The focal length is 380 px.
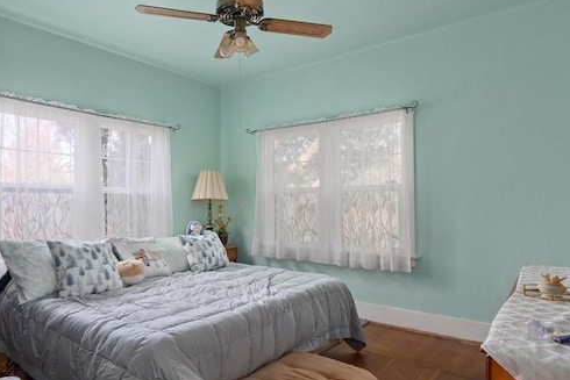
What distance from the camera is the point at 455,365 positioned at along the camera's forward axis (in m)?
2.80

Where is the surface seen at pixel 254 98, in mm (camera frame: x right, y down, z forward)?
(-383, -1107, 4619)

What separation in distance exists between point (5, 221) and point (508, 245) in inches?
156

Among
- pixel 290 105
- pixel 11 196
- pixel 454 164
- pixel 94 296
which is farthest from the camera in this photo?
pixel 290 105

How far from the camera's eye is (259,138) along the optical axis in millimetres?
4473

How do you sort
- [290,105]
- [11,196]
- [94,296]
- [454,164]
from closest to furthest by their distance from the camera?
1. [94,296]
2. [11,196]
3. [454,164]
4. [290,105]

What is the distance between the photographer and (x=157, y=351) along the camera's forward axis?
1.58 metres

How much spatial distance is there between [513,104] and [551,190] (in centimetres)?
72

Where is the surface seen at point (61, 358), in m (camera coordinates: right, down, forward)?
(-1.16, 0.87, 1.87)

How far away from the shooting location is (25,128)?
2.95 metres

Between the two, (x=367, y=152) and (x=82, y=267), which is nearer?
(x=82, y=267)

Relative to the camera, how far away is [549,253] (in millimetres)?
3017

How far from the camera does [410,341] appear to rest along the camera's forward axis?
10.7 feet

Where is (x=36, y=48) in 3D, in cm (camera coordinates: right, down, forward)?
(-208, -119, 307)

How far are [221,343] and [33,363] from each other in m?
1.18

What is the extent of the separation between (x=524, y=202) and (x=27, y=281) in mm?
3582

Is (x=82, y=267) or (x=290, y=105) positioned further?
(x=290, y=105)

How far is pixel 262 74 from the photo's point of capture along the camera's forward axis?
4.50 metres

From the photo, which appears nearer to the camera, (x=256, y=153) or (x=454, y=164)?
(x=454, y=164)

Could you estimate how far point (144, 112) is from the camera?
3.94 m

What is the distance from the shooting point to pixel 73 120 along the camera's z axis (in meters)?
3.27

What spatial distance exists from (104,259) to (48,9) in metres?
1.97

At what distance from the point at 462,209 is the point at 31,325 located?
3.27m
